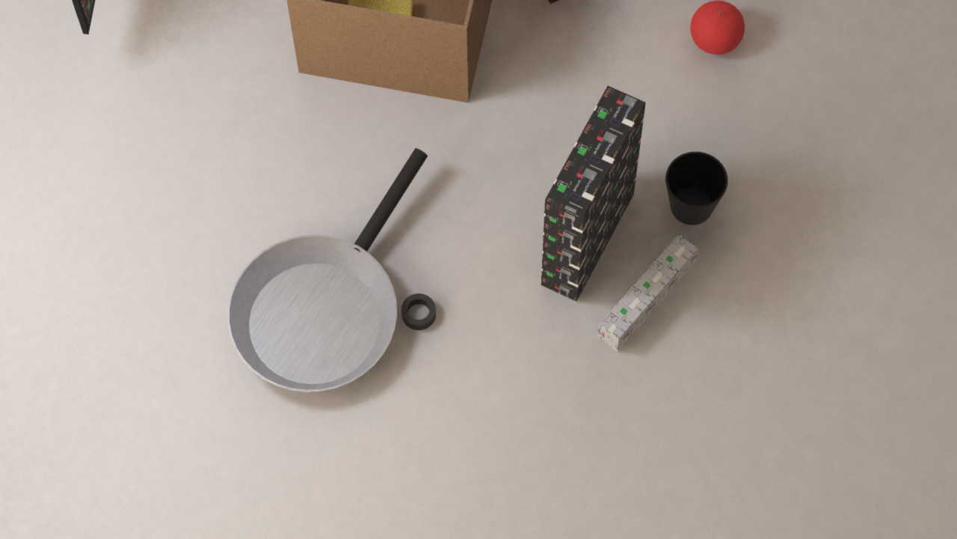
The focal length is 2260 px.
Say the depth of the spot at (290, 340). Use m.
3.21 meters or so.
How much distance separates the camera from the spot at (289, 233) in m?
Estimated at 3.28 meters.
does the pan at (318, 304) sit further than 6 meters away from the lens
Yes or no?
no
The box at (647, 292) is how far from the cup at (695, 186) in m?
I get 0.20 meters.
